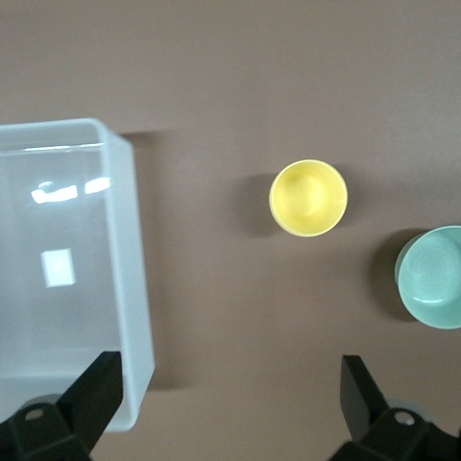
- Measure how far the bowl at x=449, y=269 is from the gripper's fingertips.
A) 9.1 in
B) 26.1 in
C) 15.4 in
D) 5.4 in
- C
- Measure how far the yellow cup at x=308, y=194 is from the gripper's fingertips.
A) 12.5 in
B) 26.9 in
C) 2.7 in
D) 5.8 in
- A
